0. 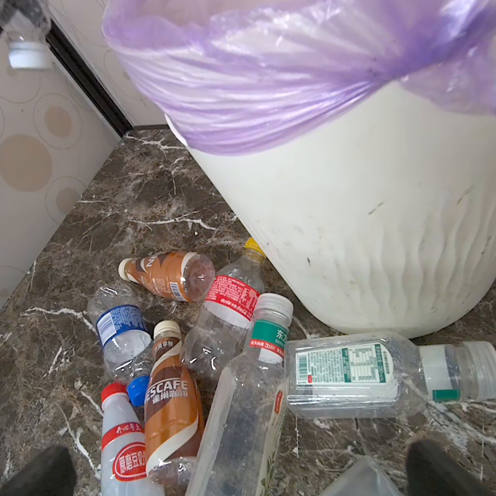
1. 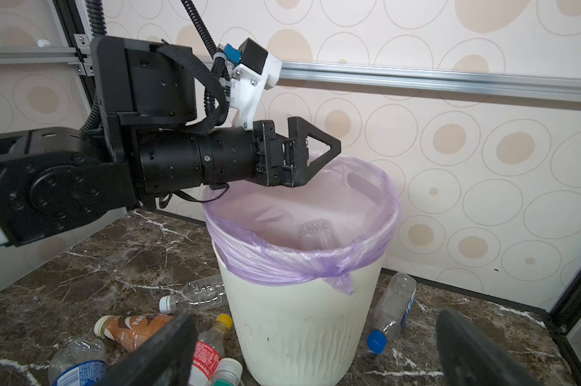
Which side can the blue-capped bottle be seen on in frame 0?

Left.

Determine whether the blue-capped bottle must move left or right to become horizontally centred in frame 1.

Left.

